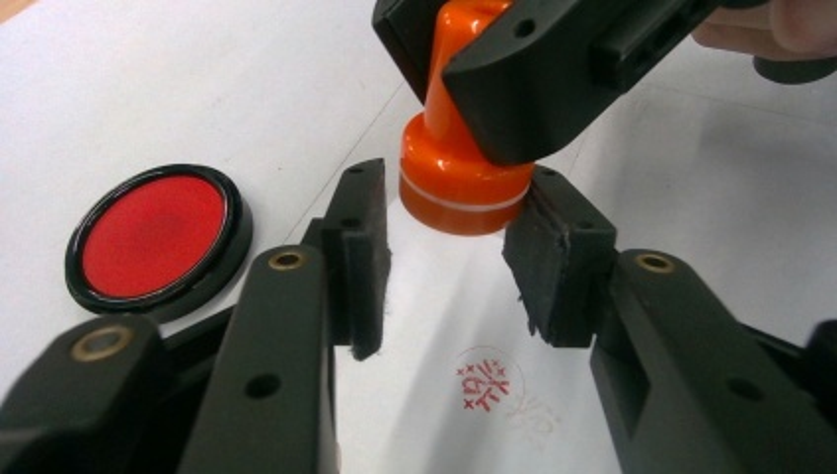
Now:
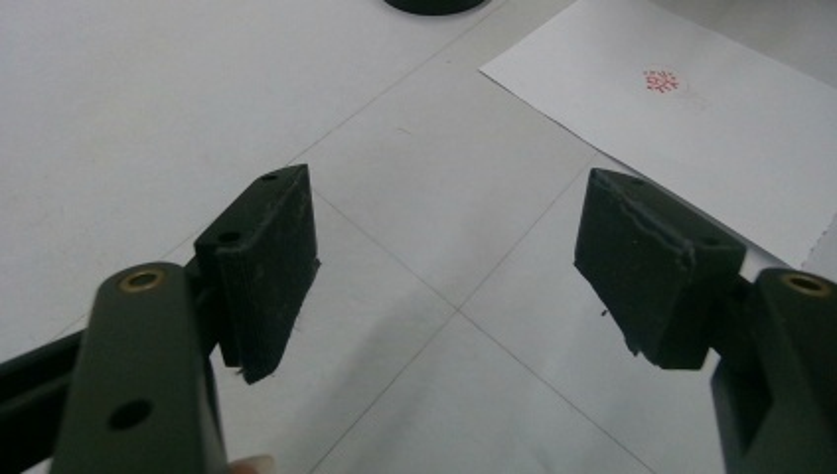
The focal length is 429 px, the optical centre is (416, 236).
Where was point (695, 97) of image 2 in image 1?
[533, 410]
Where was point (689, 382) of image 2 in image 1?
out of view
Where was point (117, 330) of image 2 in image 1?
on the gripper
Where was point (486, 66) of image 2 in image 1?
hidden
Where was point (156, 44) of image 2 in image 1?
out of view
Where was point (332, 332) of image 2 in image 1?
out of view
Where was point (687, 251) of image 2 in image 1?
on the gripper
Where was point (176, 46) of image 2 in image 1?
out of view
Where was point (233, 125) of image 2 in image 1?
out of view
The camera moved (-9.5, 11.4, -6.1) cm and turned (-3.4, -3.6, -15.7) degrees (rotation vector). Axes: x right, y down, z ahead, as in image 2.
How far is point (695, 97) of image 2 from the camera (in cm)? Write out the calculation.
In image 1: (533, 410)
Lens distortion: small
Corrected for the turn = (533, 410) rotated by (3.4, 3.6, 15.7) degrees = (511, 412)
Shift in y = 412 − 97 = 315 px
Pixels from centre = 412 − 236 = 176 px
Depth = (focal length × move down − pixels from centre × move ahead) / shift = (429 × 11.4 − 176 × (-6.1)) / 315 = (4890.6 − (-1073.6)) / 315 = 5964.2 / 315 = 18.9 cm
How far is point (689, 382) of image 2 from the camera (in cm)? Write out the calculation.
In image 1: out of view, so can't triangulate
Depth ≈ 12.6 cm
